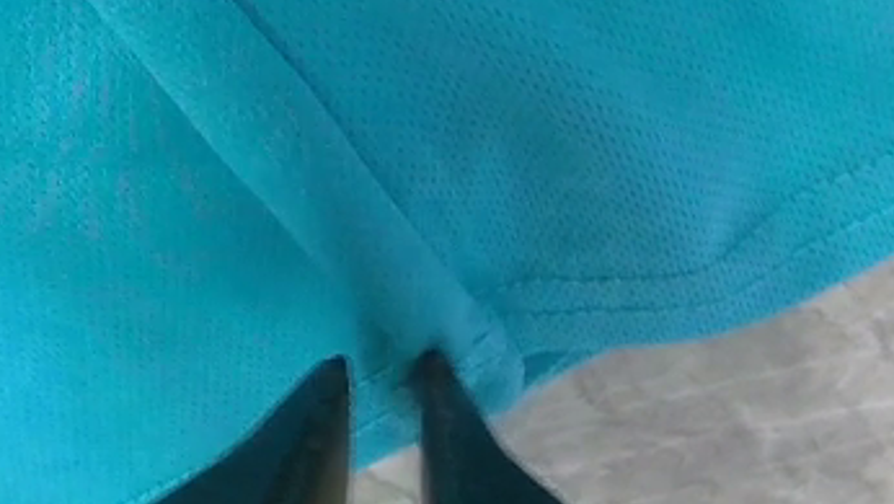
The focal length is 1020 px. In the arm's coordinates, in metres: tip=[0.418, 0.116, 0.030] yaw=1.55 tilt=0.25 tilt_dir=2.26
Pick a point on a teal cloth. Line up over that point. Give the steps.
Teal cloth: pixel (96, 40)
Spot straight below the gripper: (374, 348)
Error right in the picture ~ -0.030 m
Error up in the picture ~ 0.052 m
Picture right, in the arm's axes = (cos(yaw), sin(yaw)) = (cos(1.55), sin(1.55)) = (0.021, 1.000)
Picture up, in the arm's axes = (-sin(yaw), cos(yaw)) = (-1.000, 0.021)
Move = error right * picture right + error up * picture up = -0.030 * (0.021, 1.000) + 0.052 * (-1.000, 0.021) = (-0.053, -0.029) m
Goal = tip + move = (0.418, 0.116) + (-0.053, -0.029) = (0.365, 0.087) m
Length of the move = sqrt((-0.053)**2 + (-0.029)**2) = 0.060 m
Lined up before the move (within 0.02 m)? 0.060 >= 0.02, so no
